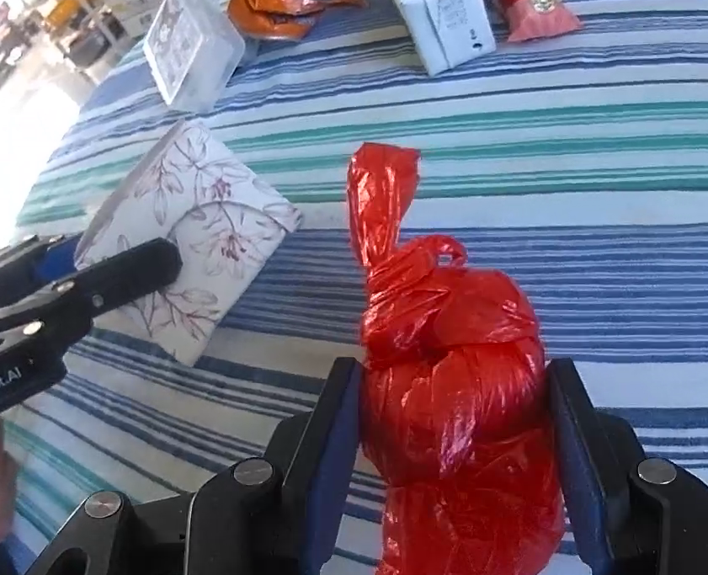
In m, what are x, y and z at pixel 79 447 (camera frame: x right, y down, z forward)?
(-0.149, 0.085, 0.246)

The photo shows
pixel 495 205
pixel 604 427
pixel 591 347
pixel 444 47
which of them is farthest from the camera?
pixel 444 47

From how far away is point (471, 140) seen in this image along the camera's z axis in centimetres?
22.5

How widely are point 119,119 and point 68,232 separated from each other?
118 millimetres

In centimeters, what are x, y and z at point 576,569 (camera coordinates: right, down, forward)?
(6.3, 8.7, 13.3)

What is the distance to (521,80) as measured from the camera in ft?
0.75

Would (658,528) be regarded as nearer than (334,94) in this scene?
Yes

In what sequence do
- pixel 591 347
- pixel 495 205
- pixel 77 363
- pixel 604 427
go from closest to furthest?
pixel 604 427 < pixel 591 347 < pixel 495 205 < pixel 77 363

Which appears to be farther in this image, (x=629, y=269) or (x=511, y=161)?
(x=511, y=161)

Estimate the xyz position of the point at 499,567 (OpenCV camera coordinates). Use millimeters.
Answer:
(29, 61, 100)

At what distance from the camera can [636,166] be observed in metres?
0.18

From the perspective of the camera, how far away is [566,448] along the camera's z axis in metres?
0.09

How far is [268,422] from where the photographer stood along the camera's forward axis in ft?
0.66

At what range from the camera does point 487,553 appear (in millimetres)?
100

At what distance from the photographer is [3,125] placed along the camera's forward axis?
108.33 inches

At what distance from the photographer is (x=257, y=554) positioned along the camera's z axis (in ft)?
0.23

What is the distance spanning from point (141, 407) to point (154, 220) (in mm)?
109

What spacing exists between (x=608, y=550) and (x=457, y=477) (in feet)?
0.14

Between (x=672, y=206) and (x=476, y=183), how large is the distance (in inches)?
3.18

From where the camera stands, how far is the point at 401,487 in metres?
0.11

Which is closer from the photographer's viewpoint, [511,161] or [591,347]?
[591,347]

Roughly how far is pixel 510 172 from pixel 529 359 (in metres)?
0.12

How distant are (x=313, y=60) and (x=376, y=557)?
28.5 centimetres
